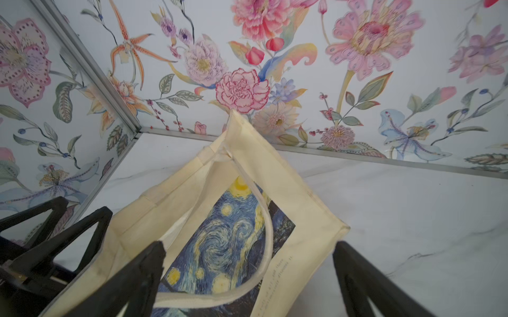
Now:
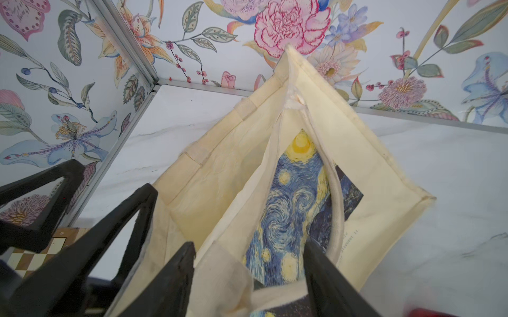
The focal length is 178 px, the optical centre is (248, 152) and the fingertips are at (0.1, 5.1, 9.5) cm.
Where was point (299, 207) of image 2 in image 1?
[238, 235]
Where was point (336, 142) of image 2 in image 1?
[270, 182]
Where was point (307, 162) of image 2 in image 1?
[247, 197]
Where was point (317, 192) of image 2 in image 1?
[255, 222]
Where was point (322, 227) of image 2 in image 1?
[260, 253]
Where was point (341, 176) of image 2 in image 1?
[275, 210]
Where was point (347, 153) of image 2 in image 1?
[280, 191]
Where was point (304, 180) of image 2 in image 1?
[244, 212]
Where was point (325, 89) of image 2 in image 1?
[261, 141]
